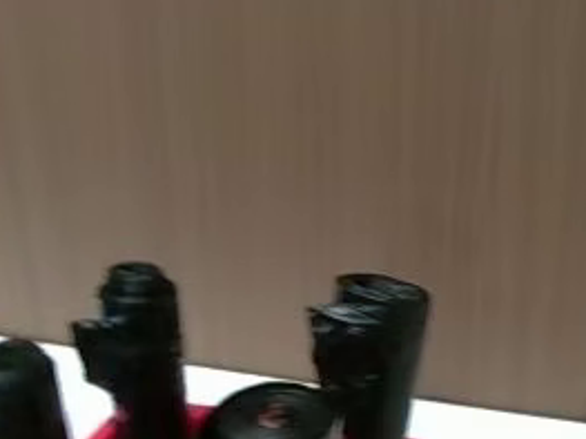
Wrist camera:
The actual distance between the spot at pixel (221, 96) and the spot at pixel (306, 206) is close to 9.4 cm.
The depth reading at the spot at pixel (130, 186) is 66.2 cm.
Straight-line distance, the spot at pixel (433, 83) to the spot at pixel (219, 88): 14.9 cm.
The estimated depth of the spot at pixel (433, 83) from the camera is 55.8 cm.
